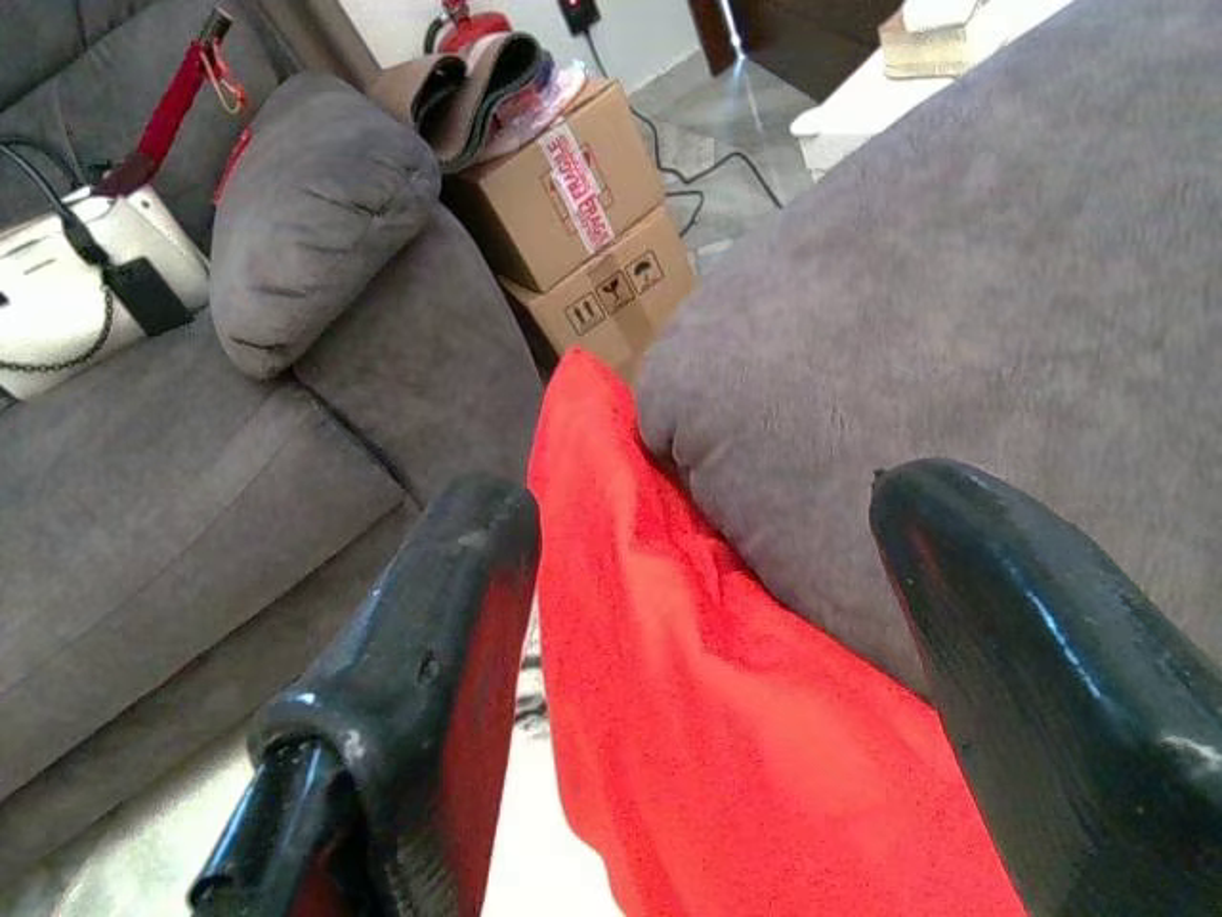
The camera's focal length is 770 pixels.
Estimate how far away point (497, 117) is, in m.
0.916
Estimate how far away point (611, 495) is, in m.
0.331
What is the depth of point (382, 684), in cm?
6.0
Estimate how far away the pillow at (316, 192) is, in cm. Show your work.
Real size ≈ 25.3 cm
Opposite edges: (212, 303), (388, 117)
Size in pixels = √((388 - 212)² + (303 - 117)²) = 256 px
Depth = focal length × real size / size in pixels = 770 × 25.3 / 256 = 76.1 cm
